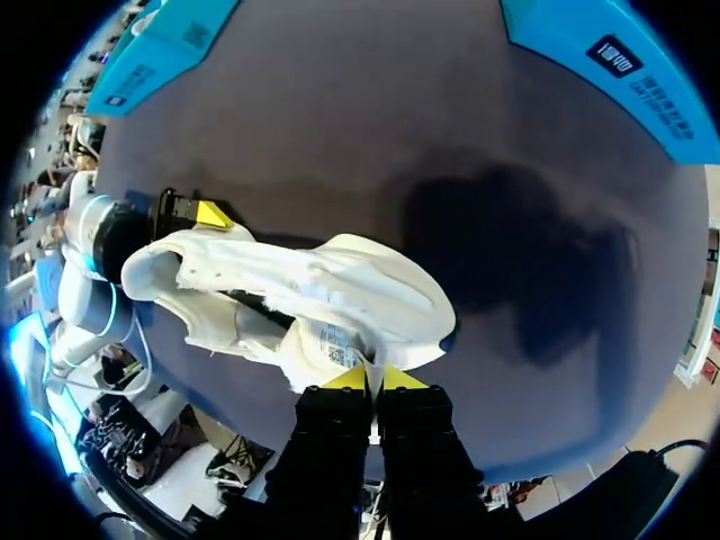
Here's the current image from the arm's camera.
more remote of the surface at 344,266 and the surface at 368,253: the surface at 368,253
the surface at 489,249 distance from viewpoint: 18.7cm
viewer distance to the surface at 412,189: 18.5cm
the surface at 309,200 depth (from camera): 19.9cm
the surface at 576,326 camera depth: 18.9cm
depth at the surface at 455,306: 20.4cm
